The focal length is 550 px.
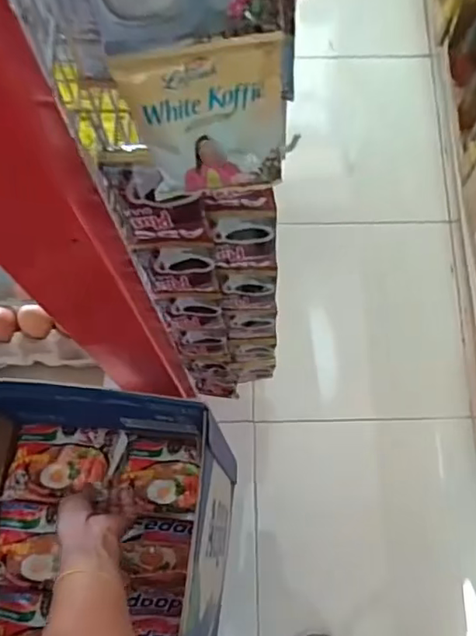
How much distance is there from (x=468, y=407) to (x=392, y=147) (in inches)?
54.36

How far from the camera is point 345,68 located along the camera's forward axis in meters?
2.41

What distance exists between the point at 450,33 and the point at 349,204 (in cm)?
124.9

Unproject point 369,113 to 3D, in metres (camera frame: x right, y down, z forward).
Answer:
(0.546, -0.817, 2.389)

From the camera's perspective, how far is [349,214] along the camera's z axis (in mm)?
2687

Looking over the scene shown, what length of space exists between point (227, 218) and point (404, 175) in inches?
80.52

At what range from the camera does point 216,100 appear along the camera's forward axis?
306mm

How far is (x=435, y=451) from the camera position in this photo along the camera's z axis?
143.7 cm

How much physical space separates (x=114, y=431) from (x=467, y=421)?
36.80 inches

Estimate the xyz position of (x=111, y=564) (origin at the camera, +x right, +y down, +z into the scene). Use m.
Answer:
(-0.110, 0.215, 0.453)

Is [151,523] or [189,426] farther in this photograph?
[151,523]

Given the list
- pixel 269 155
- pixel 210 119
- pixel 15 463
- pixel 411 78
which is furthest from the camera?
pixel 411 78

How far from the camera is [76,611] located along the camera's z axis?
0.38 m

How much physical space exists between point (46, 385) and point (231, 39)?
1.506ft

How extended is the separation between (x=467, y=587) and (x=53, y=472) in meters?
0.95

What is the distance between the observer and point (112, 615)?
37.9 cm

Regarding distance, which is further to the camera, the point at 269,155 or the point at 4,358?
the point at 4,358

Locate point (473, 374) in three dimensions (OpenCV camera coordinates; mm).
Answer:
(560, 137, 1269)

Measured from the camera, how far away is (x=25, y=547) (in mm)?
626

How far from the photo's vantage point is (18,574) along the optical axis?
0.61 meters

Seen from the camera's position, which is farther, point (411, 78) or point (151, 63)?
point (411, 78)

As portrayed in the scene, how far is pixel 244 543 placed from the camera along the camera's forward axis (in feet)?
4.90

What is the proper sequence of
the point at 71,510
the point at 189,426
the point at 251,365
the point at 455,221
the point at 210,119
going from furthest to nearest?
the point at 455,221, the point at 251,365, the point at 189,426, the point at 71,510, the point at 210,119
